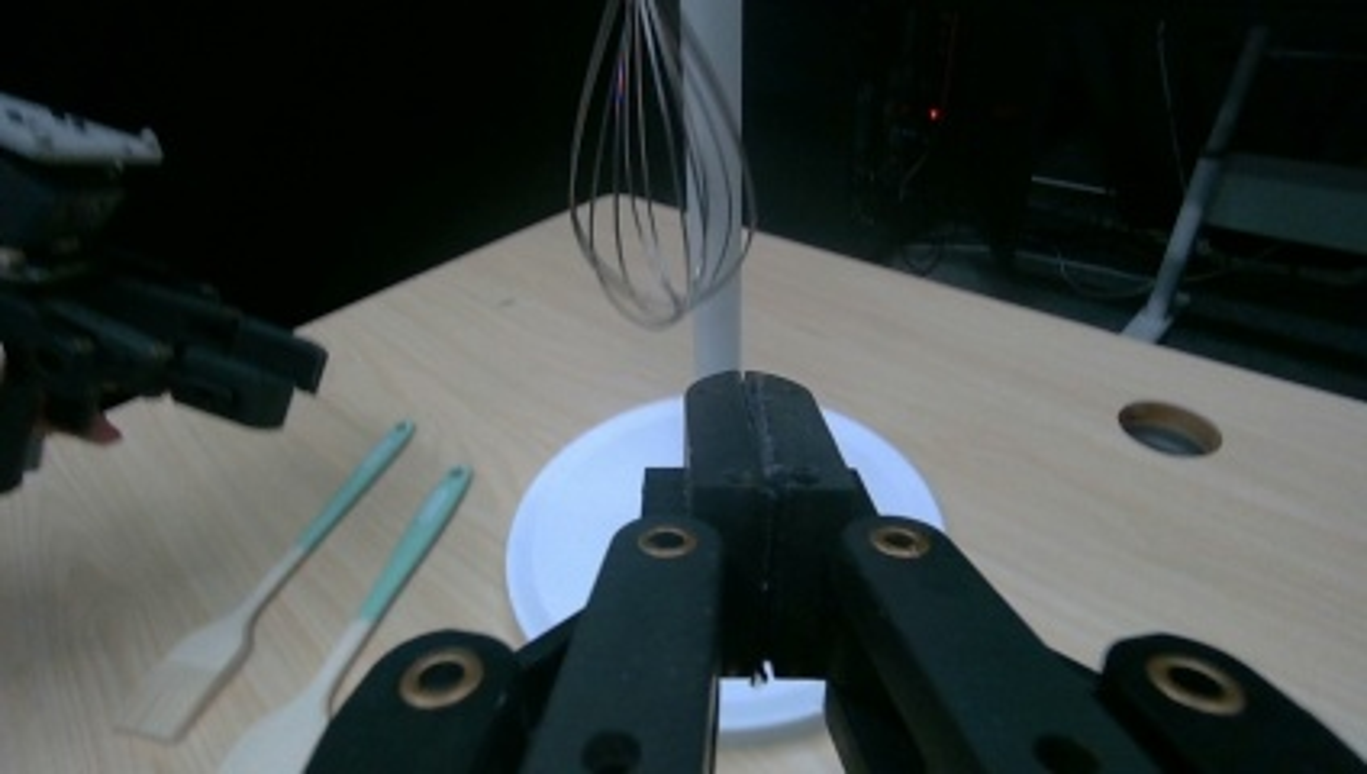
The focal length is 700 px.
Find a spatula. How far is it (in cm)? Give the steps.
Pixel: (201, 662)
Endpoints: (140, 733), (390, 430)
Apparent span = √((390 - 140)² + (733 - 430)²) = 393 px
Real span ≈ 18.7 cm
Distance = focal length · real span / apparent span = 700 · 18.7 / 393 = 33.3 cm
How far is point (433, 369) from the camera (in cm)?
49.4
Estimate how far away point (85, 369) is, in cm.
24.8
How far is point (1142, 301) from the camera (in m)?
1.653
